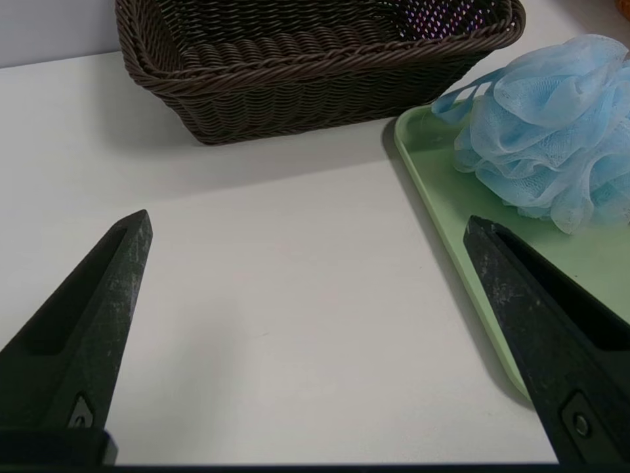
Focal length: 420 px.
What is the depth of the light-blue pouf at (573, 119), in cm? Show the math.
Physical size: about 12.7 cm
Opposite edges: (545, 47), (614, 223)
Size in the image = sqrt((614 - 545)^2 + (223 - 47)^2) = 189 px
Distance = focal length * physical size / size in the image = 420 * 12.7 / 189 = 28.2 cm
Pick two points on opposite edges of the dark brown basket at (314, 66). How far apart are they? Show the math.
Physical size: about 26.1 cm
Opposite edges: (128, 72), (466, 72)
Size in the image = 466 - 128 = 338 px
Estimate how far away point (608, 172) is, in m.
0.264
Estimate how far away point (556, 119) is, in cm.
26.1
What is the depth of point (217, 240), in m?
0.329
